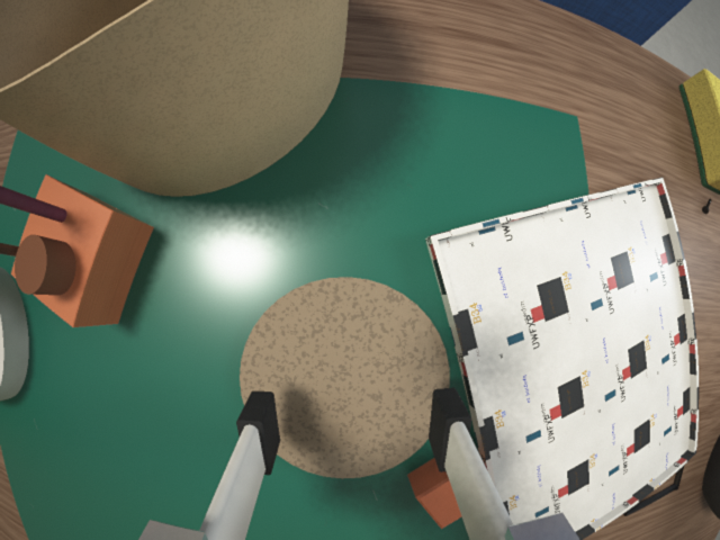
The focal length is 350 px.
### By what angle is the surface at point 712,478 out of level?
67 deg

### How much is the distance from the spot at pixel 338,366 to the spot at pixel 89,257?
0.129 m

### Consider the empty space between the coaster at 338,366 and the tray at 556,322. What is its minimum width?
0.006 m

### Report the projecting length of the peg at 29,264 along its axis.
0.020 m

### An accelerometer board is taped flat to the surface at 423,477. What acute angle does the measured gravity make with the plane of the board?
0 deg

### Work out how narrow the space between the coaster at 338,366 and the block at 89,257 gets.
0.076 m

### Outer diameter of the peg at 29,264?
0.026 m

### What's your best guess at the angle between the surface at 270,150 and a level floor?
86 deg

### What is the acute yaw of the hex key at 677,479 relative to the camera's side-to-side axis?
2 deg

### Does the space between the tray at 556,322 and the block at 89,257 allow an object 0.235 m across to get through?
no

